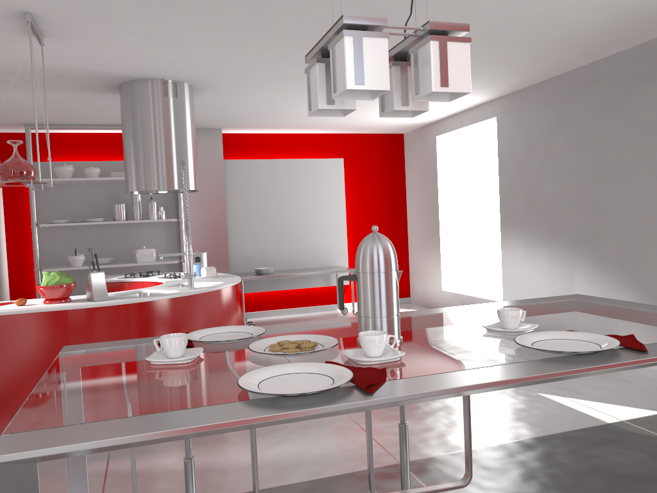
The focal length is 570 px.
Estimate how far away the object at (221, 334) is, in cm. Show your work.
Opposite edges: (187, 335), (265, 331)
Physical size: about 20.9 cm
Size in the image = sqrt((265 - 187)^2 + (335 - 331)^2) = 78 px
Distance = focal length * physical size / size in the image = 570 * 20.9 / 78 = 152.7 cm
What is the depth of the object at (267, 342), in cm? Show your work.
Opposite edges: (248, 347), (338, 342)
Physical size: about 21.5 cm
Size in the image = sqrt((338 - 248)^2 + (347 - 342)^2) = 90 px
Distance = focal length * physical size / size in the image = 570 * 21.5 / 90 = 136.2 cm
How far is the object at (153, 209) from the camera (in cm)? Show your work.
Opposite edges: (151, 197), (153, 219)
Physical size: about 27.8 cm
Size in the image = sqrt((153 - 151)^2 + (219 - 197)^2) = 22 px
Distance = focal length * physical size / size in the image = 570 * 27.8 / 22 = 720.3 cm
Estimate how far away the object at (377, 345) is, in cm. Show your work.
Opposite edges: (358, 339), (397, 339)
Physical size: about 8.4 cm
Size in the image = 397 - 358 = 39 px
Distance = focal length * physical size / size in the image = 570 * 8.4 / 39 = 122.8 cm
